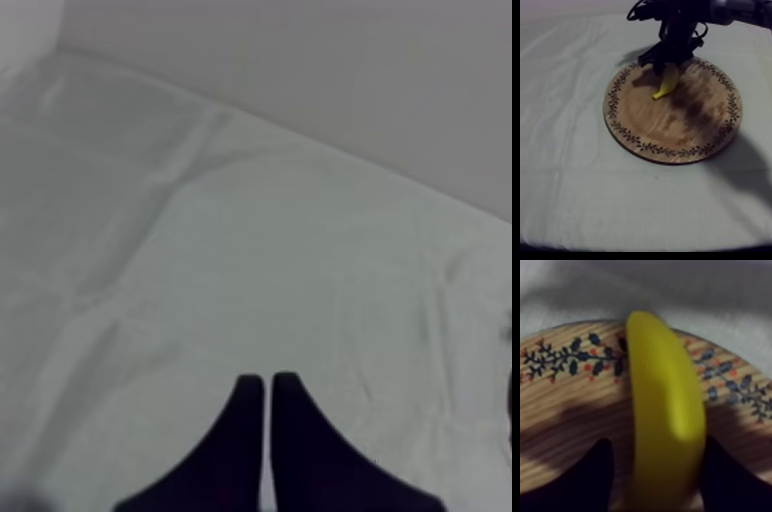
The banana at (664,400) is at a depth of 4 in.
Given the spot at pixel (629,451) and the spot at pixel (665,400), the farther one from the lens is the spot at pixel (629,451).
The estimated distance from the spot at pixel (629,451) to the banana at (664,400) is 2 in.
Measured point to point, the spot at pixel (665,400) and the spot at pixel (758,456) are 3 in apart.
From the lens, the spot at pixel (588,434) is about 5 in away.
